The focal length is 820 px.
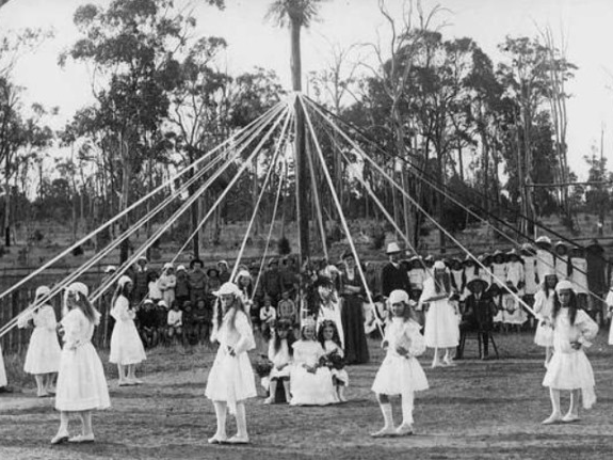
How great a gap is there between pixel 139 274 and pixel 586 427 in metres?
10.6

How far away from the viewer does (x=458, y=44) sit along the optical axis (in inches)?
1672

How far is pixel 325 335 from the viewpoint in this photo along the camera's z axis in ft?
33.4

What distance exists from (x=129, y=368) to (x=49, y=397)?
5.06 ft

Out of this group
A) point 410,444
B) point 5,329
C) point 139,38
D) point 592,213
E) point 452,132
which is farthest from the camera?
point 592,213

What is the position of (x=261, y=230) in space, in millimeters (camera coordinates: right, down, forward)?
(-2776, 0, 50740)

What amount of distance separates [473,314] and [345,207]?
133 ft

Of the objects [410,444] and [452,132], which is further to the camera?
[452,132]

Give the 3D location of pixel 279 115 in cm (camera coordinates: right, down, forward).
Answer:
(-33, -142, 1017)

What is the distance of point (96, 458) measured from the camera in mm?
6997

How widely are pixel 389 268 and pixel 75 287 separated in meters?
6.58

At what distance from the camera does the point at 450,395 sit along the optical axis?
1015 cm

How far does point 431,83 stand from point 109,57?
1805 centimetres

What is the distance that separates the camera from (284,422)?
8810mm

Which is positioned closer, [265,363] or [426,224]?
[265,363]

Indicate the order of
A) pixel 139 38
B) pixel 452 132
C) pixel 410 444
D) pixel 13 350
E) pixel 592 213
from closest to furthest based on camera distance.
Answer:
pixel 410 444, pixel 13 350, pixel 139 38, pixel 452 132, pixel 592 213

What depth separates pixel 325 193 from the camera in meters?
46.4

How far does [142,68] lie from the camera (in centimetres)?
3138

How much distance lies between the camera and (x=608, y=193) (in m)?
56.8

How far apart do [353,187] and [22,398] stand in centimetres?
4679

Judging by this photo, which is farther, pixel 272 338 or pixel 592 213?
pixel 592 213

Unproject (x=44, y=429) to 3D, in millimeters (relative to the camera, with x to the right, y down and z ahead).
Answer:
(-2741, 2084, 8516)

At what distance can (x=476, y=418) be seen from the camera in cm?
856
